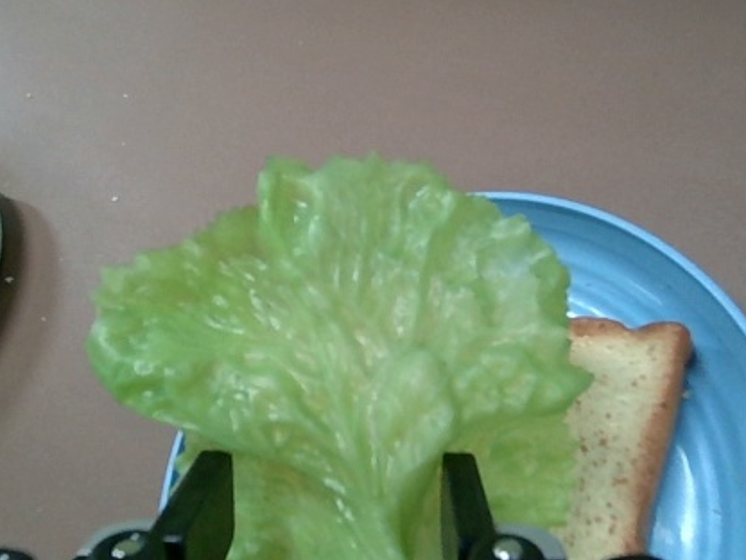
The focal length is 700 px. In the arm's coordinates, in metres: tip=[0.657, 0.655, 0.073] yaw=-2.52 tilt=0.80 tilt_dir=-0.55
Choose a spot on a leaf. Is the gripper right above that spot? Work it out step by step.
Leaf: pixel (343, 327)
Going straight down, the gripper lands at: (339, 491)
Error right in the picture ≈ 0.013 m
Error up in the picture ≈ 0.028 m
Picture right, in the arm's axes = (cos(yaw), sin(yaw)) = (cos(-2.52), sin(-2.52)) = (-0.813, -0.582)
Picture up, in the arm's axes = (-sin(yaw), cos(yaw)) = (0.582, -0.813)
Move = error right × picture right + error up × picture up = 0.013 × (-0.813, -0.582) + 0.028 × (0.582, -0.813) = (0.006, -0.030) m
Target = tip + move = (0.657, 0.655) + (0.006, -0.030) = (0.663, 0.625) m
Distance to move = √(0.006² + (-0.030)²) = 0.031 m
Lined up (within 0.02 m)? 0.031 ≥ 0.02, so no
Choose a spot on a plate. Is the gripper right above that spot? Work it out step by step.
Plate: pixel (737, 449)
Going straight down, the gripper lands at: (339, 491)
Error right in the picture ≈ 0.092 m
Error up in the picture ≈ 0.014 m
Picture right, in the arm's axes = (cos(yaw), sin(yaw)) = (cos(-2.52), sin(-2.52)) = (-0.813, -0.582)
Picture up, in the arm's axes = (-sin(yaw), cos(yaw)) = (0.582, -0.813)
Move = error right × picture right + error up × picture up = 0.092 × (-0.813, -0.582) + 0.014 × (0.582, -0.813) = (-0.067, -0.065) m
Target = tip + move = (0.657, 0.655) + (-0.067, -0.065) = (0.590, 0.590) m
Distance to move = √((-0.067)² + (-0.065)²) = 0.093 m
Lined up (within 0.02 m)? 0.093 ≥ 0.02, so no
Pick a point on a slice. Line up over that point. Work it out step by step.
Slice: pixel (623, 415)
Going straight down, the gripper lands at: (339, 491)
Error right in the picture ≈ 0.064 m
Error up in the picture ≈ 0.024 m
Picture right, in the arm's axes = (cos(yaw), sin(yaw)) = (cos(-2.52), sin(-2.52)) = (-0.813, -0.582)
Picture up, in the arm's axes = (-sin(yaw), cos(yaw)) = (0.582, -0.813)
Move = error right × picture right + error up × picture up = 0.064 × (-0.813, -0.582) + 0.024 × (0.582, -0.813) = (-0.038, -0.057) m
Target = tip + move = (0.657, 0.655) + (-0.038, -0.057) = (0.619, 0.598) m
Distance to move = √((-0.038)² + (-0.057)²) = 0.069 m
Lined up already (within 0.02 m)? 0.069 ≥ 0.02, so no
